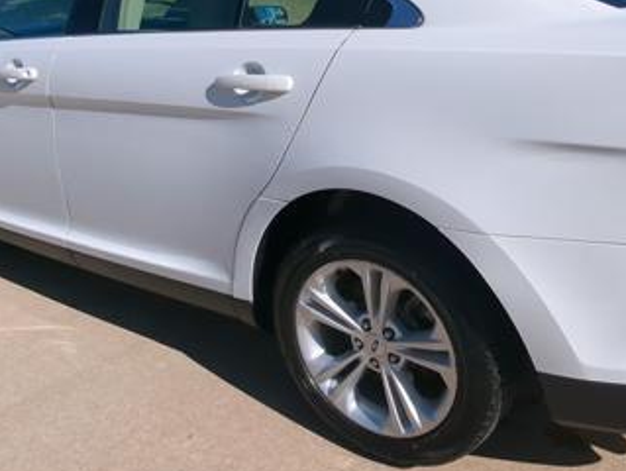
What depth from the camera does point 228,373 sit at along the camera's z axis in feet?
9.65

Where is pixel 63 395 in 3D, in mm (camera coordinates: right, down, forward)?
(-866, 558, 2850)

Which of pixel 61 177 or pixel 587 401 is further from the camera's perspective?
pixel 61 177

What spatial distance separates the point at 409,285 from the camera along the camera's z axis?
2052mm

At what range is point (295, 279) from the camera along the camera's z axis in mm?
2320

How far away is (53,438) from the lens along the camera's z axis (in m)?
2.61

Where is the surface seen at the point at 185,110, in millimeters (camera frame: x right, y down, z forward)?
(-397, -397, 2444)

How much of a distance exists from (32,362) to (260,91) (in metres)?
1.56

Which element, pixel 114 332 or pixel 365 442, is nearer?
pixel 365 442

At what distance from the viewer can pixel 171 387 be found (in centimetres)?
285

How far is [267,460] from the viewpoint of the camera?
7.93 ft

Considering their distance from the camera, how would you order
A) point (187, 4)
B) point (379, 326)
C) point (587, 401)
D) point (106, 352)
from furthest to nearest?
1. point (106, 352)
2. point (187, 4)
3. point (379, 326)
4. point (587, 401)

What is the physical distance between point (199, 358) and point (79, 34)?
1.31m

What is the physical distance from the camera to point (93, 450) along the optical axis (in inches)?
99.5

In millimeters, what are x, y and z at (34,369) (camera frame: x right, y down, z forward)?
(-1033, 498, 3041)

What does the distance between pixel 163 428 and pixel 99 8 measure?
5.02 feet

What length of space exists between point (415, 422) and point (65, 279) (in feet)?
7.37

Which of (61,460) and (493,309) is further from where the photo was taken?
(61,460)

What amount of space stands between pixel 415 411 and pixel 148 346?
1.34 metres

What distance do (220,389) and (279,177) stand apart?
974mm

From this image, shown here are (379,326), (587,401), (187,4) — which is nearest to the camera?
(587,401)

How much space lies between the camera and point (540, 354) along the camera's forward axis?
72.3 inches

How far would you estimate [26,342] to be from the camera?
128 inches
